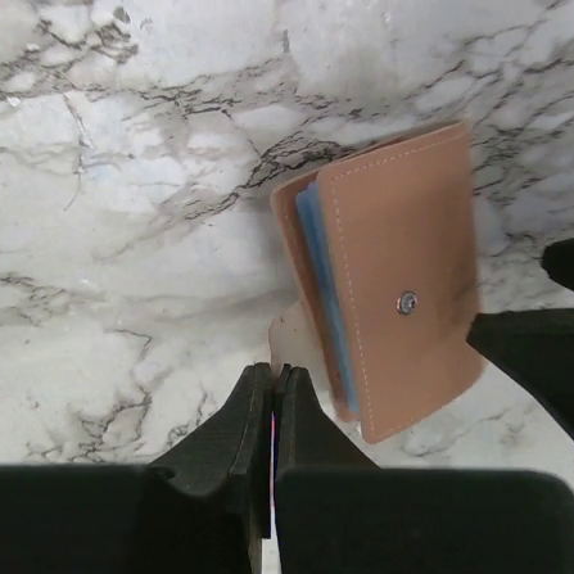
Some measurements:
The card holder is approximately 6.8 cm in width.
